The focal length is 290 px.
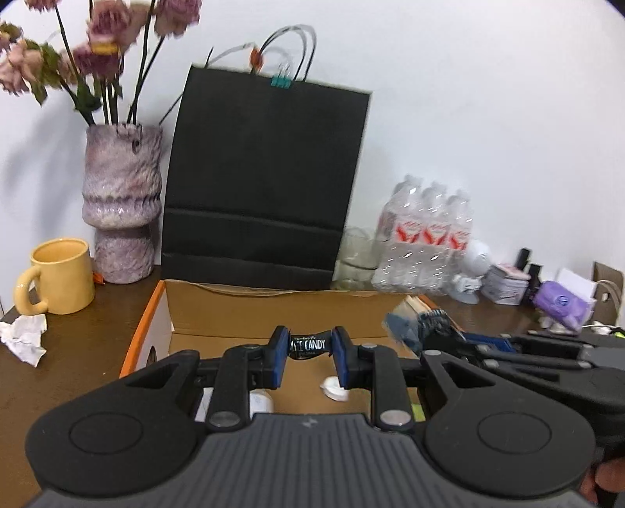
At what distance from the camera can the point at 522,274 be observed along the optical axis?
0.596 metres

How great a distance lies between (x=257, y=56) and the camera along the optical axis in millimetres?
336

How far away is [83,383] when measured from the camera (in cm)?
20.4

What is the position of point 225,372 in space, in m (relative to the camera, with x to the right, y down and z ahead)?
(-0.025, 0.033, 0.081)

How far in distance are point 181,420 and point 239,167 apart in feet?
1.147

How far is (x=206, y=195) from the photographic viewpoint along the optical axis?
1.187ft

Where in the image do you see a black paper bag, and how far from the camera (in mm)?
(266, 183), 373 mm

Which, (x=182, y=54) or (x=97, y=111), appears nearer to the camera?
(x=97, y=111)

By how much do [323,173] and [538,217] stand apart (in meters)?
0.658

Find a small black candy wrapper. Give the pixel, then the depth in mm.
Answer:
[308, 345], 132 mm

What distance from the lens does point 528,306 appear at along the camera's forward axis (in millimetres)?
611

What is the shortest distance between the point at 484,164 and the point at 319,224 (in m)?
0.423

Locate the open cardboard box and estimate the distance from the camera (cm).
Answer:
(272, 312), 33.4 cm

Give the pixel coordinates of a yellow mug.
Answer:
[58,281]

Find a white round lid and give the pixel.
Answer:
(333, 388)

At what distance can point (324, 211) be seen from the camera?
39.5cm

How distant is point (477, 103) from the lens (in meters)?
0.476

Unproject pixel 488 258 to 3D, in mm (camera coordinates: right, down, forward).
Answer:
(379, -8, 541)

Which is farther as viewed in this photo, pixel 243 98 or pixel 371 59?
pixel 371 59

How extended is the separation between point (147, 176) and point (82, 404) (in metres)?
0.380

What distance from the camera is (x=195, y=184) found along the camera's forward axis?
0.353 meters
